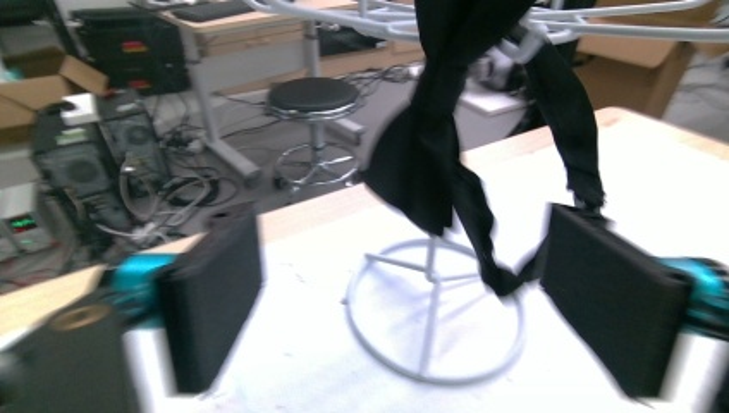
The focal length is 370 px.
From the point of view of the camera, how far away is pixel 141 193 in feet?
4.712

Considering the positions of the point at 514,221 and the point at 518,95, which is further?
the point at 518,95

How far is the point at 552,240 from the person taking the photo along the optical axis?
0.094m

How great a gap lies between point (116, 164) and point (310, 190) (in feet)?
2.271

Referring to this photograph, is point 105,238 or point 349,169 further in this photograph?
point 349,169

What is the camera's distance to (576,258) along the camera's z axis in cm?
8.3

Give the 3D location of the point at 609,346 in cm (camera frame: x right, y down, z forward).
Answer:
(4.9, 2.8, 7.3)

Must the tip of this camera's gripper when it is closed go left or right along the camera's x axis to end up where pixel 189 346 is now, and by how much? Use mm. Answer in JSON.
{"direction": "left", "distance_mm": 41}

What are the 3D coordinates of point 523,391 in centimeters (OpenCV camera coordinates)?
(10.0, 11.7, 23.4)

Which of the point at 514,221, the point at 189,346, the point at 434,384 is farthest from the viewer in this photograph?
the point at 514,221

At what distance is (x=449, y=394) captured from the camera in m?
0.233

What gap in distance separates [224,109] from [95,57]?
2.540 feet

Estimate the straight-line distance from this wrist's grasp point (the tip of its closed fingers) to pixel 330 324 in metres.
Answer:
0.184

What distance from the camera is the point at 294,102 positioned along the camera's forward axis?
119.5cm

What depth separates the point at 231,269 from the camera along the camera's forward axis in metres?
0.079

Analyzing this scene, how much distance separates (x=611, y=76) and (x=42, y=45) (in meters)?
3.010

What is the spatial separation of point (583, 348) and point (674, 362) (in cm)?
23.2

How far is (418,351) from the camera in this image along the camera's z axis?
0.843ft

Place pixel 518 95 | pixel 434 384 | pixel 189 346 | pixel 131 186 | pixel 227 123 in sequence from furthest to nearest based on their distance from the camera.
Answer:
pixel 518 95, pixel 227 123, pixel 131 186, pixel 434 384, pixel 189 346

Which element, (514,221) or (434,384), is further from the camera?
(514,221)

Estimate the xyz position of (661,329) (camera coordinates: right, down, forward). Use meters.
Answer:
(0.049, 0.020, 0.061)

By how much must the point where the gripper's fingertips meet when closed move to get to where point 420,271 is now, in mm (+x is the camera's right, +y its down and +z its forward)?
(37, 47, 202)

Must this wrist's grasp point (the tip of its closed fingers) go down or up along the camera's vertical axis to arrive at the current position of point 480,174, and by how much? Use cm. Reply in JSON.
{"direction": "up", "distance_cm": 4.5}

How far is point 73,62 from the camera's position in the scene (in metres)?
2.022

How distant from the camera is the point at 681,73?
1.766 m

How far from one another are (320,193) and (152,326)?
1.455 m

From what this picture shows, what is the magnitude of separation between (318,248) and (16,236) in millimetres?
1422
